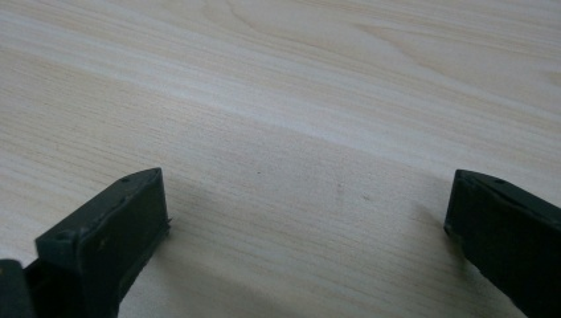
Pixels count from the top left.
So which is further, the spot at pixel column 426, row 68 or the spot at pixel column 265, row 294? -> The spot at pixel column 426, row 68 sits farther back.
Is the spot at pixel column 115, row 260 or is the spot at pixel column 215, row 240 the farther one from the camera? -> The spot at pixel column 215, row 240.
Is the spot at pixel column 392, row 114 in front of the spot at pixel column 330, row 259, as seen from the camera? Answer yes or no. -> No
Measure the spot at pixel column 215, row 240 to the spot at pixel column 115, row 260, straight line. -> Roughly 3.9 centimeters.
